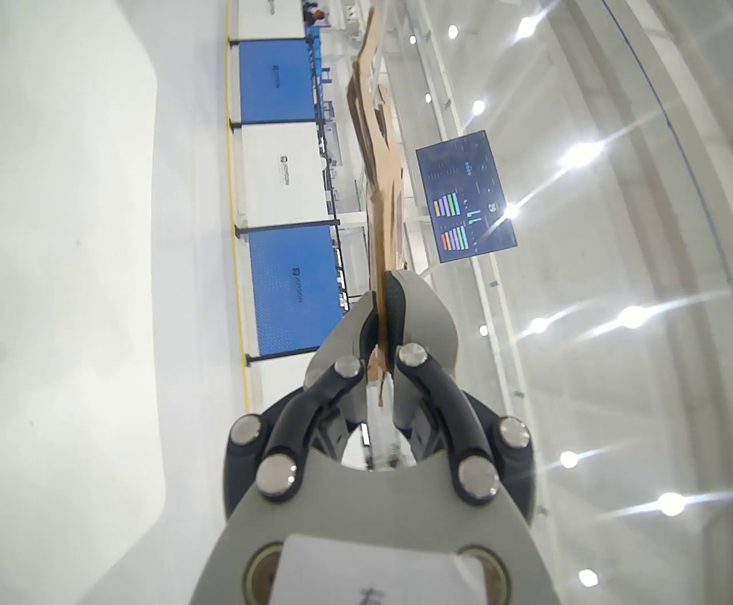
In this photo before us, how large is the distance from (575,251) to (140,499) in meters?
4.945

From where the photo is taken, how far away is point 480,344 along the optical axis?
4.873 meters

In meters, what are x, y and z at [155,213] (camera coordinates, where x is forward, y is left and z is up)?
(1.718, 1.449, 0.499)

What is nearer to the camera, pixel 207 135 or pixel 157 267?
pixel 157 267

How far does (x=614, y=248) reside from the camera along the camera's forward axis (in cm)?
363.4

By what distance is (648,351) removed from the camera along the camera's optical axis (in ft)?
11.238

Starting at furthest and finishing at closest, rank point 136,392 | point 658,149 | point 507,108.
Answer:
1. point 507,108
2. point 658,149
3. point 136,392

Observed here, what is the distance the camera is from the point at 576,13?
350.4 cm

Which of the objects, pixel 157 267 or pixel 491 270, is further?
pixel 491 270

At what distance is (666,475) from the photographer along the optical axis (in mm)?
3250

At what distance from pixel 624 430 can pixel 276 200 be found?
5540mm

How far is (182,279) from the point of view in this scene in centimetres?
199.1

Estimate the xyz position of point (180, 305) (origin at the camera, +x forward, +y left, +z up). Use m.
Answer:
(1.918, 1.408, -0.118)

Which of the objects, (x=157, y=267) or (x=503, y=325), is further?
(x=503, y=325)

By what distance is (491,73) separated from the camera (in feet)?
14.763

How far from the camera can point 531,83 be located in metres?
4.088

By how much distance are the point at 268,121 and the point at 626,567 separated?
7.961m

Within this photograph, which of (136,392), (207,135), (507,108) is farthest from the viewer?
(507,108)

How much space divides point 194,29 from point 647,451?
7.285 meters

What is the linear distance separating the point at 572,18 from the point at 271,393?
6.346 meters

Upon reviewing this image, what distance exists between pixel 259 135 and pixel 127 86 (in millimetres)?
3527

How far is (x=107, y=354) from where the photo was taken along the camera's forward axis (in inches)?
16.15

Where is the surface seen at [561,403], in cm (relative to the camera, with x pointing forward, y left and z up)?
(420.0, -287.8, -177.2)
